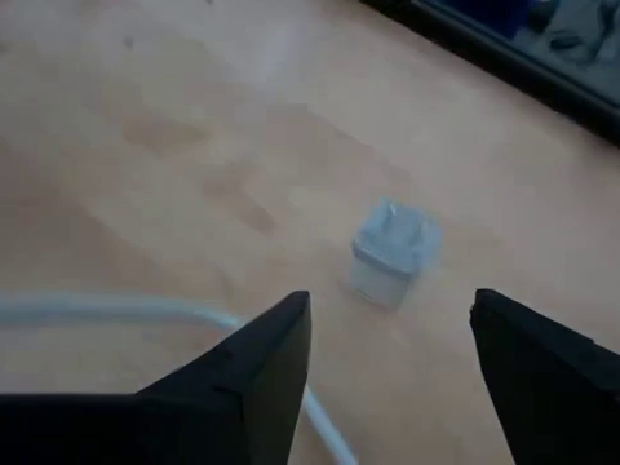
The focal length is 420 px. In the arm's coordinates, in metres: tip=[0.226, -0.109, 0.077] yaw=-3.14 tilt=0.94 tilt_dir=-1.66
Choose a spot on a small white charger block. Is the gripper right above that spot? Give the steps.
Small white charger block: at (404, 258)
Where the gripper would land: (354, 379)
Error right in the picture ≈ 0.020 m
Error up in the picture ≈ 0.049 m
Picture right, in the arm's axes = (cos(yaw), sin(yaw)) = (cos(-3.14), sin(-3.14)) = (-1.000, -0.002)
Picture up, in the arm's axes = (-sin(yaw), cos(yaw)) = (0.002, -1.000)
Move = error right * picture right + error up * picture up = 0.020 * (-1.000, -0.002) + 0.049 * (0.002, -1.000) = (-0.020, -0.049) m
Goal = tip + move = (0.226, -0.109) + (-0.020, -0.049) = (0.206, -0.158) m
Distance to move = sqrt((-0.020)^2 + (-0.049)^2) = 0.053 m
Lined up (within 0.02 m)? 0.053 >= 0.02, so no
